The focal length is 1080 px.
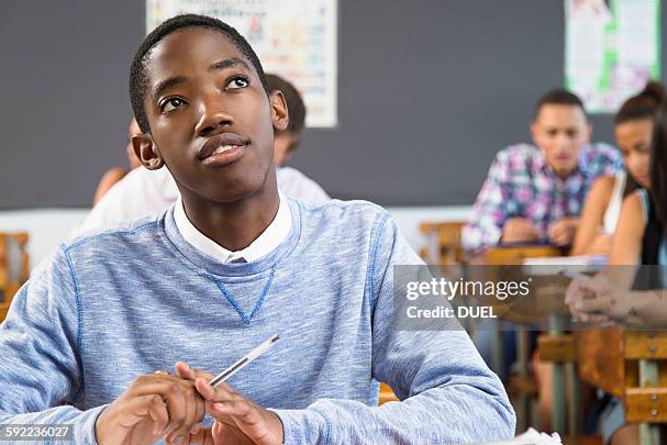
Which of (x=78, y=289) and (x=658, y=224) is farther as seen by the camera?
(x=658, y=224)

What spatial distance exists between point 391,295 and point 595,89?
14.6 feet

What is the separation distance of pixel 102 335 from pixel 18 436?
0.17m

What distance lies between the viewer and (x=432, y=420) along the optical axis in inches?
41.1

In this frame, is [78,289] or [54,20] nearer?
[78,289]

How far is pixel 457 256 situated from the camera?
205 inches

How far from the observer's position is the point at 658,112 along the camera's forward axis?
252cm

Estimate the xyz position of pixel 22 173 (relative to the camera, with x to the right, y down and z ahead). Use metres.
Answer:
(-1.42, -0.23, 4.92)

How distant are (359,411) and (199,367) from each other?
0.20m

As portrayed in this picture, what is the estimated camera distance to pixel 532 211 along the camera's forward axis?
15.4ft

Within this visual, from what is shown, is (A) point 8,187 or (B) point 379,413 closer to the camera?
(B) point 379,413

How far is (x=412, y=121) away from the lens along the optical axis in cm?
522

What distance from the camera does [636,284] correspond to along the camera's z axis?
50.5 inches

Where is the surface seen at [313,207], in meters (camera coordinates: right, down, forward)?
(-0.02, -0.02, 1.26)

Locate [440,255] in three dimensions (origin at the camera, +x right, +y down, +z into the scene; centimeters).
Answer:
(51, 16, 520)

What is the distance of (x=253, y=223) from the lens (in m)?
1.17

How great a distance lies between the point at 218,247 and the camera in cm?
116

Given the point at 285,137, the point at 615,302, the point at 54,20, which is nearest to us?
the point at 615,302

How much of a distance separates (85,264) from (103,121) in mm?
3895

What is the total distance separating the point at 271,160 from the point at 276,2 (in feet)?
13.5

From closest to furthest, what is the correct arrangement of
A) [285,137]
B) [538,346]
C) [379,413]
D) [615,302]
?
[379,413]
[615,302]
[285,137]
[538,346]

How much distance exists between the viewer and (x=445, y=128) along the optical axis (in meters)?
5.26

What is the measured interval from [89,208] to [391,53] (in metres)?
1.61
